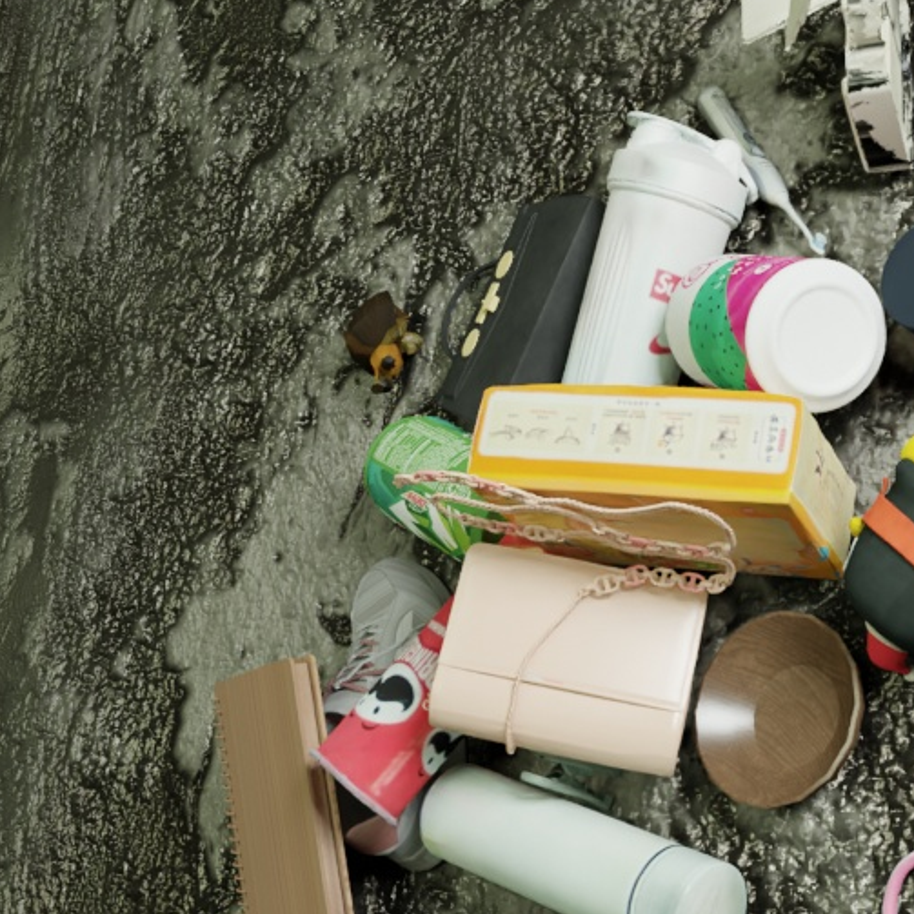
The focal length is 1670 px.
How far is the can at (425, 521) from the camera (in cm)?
118.3
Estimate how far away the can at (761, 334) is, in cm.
101.9
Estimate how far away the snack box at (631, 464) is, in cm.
99.1
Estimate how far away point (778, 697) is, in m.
0.972
